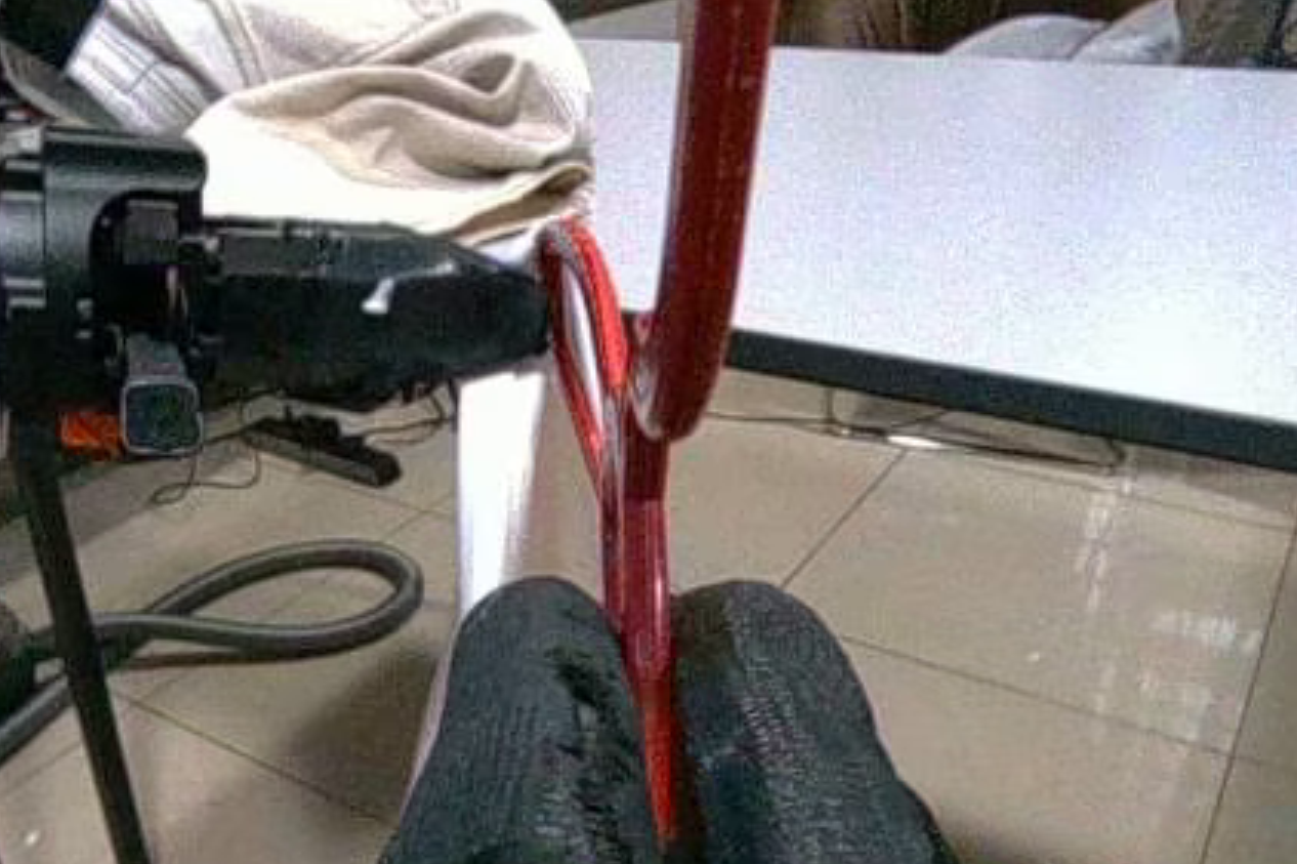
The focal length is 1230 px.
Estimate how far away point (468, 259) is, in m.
0.247
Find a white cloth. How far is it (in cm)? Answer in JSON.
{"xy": [339, 99], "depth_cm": 72.0}
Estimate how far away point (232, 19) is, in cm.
72.6
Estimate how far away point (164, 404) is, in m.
0.230
